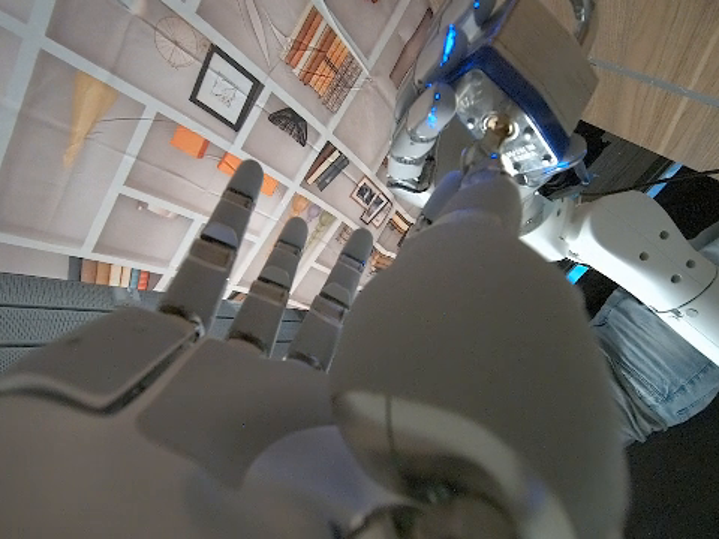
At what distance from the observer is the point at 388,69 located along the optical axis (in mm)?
808

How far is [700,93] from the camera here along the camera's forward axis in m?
0.56

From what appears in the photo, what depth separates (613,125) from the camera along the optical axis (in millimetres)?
771

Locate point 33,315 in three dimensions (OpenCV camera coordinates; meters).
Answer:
(-1.294, 0.167, 1.182)

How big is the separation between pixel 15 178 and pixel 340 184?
0.67 meters

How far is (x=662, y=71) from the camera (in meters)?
0.57

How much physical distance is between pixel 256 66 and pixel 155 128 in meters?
0.21

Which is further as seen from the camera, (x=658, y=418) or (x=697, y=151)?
(x=658, y=418)

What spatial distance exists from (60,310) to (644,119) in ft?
6.32

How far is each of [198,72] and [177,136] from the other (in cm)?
11.1

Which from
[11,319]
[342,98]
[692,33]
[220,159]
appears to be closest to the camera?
[692,33]

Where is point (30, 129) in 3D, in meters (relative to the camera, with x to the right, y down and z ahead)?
(-0.501, -0.198, 0.461)

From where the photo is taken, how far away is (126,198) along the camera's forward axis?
23.55 inches

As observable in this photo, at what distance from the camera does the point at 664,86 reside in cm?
59.0

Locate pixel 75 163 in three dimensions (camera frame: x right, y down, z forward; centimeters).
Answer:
(-48.0, -16.5, 51.8)

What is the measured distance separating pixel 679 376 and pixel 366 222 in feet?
4.99

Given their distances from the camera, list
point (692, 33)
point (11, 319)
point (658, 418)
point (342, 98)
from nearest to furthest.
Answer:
point (692, 33)
point (342, 98)
point (11, 319)
point (658, 418)

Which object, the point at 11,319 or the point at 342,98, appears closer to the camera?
the point at 342,98

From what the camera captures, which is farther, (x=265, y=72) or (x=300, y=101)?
(x=300, y=101)

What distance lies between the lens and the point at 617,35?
0.56 meters

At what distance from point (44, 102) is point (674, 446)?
7.648ft

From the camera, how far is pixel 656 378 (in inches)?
61.66

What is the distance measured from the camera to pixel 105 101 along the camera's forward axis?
0.50 meters
